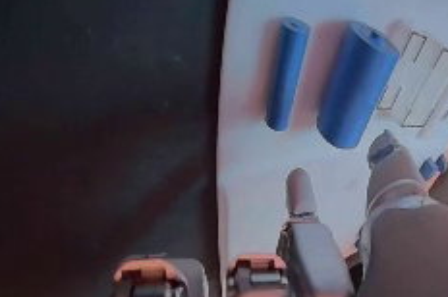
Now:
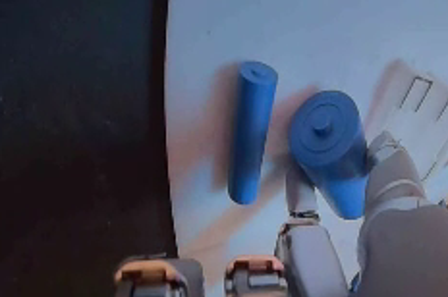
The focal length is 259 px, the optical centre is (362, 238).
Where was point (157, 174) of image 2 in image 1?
[210, 105]
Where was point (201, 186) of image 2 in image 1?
[244, 116]
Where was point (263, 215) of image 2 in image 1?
[289, 148]
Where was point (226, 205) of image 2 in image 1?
[265, 133]
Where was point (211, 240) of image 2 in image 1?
[250, 168]
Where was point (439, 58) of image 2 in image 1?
[433, 20]
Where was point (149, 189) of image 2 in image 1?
[202, 118]
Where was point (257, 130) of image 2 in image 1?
[293, 70]
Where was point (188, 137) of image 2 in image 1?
[238, 74]
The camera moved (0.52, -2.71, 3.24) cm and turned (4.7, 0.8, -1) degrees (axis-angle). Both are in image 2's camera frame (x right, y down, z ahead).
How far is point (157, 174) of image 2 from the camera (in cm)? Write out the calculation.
Match in image 1: (210, 105)
Lens distortion: too large to triangulate
Depth by eye: about 8.9 cm
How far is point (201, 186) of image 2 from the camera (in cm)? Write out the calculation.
Match in image 1: (244, 116)
Lens distortion: too large to triangulate
Depth by eye: about 10.6 cm
